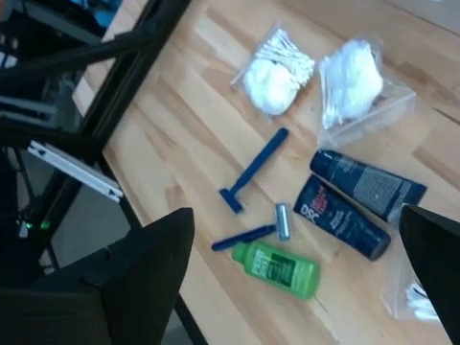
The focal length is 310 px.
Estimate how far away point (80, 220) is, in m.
0.568
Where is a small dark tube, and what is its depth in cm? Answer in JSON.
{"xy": [324, 207], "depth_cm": 31.1}
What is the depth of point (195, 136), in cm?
43.6
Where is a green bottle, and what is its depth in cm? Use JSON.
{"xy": [279, 267], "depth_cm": 31.0}
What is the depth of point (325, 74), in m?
0.316
